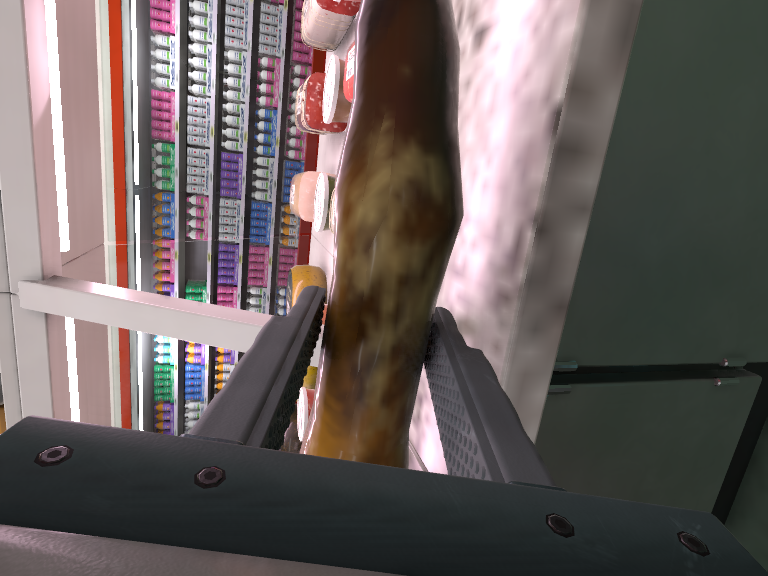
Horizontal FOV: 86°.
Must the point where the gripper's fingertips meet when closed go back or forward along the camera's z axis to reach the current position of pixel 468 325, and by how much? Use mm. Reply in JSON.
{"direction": "forward", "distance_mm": 22}

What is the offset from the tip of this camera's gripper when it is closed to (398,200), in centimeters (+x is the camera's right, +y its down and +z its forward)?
(1.0, -4.5, -6.7)

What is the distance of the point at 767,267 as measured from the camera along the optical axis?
0.510 metres

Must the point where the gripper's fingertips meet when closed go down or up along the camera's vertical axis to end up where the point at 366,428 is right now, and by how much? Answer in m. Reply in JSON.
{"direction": "down", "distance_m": 0.043}

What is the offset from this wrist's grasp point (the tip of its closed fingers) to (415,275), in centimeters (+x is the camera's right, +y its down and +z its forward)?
(1.6, -2.0, -5.8)

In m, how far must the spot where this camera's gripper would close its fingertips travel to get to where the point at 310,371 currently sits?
0.888

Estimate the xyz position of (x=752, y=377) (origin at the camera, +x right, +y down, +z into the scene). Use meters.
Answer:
(0.506, 0.123, 0.565)

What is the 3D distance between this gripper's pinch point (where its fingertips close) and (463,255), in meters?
0.068

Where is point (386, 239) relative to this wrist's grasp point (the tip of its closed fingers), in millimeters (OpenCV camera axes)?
(6, -33, -63)

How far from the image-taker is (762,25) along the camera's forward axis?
408 millimetres

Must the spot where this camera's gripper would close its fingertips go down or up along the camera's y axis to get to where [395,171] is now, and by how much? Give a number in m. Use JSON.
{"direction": "up", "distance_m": 0.056}

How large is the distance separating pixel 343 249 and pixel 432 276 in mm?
35

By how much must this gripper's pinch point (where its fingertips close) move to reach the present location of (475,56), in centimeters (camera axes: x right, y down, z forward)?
(5.7, -14.8, 2.7)

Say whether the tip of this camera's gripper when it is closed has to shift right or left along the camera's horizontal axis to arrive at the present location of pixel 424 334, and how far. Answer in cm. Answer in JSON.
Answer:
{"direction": "right", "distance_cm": 2.1}

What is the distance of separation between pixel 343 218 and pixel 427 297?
0.143 ft

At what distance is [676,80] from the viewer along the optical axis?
39.4cm

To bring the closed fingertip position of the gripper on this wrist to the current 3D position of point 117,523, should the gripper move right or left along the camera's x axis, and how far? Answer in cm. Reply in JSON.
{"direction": "left", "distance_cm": 3.1}

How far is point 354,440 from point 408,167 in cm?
11.3

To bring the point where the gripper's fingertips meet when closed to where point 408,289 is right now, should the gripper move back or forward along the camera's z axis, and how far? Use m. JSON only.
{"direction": "back", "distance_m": 0.057}

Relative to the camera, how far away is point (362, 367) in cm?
16.4
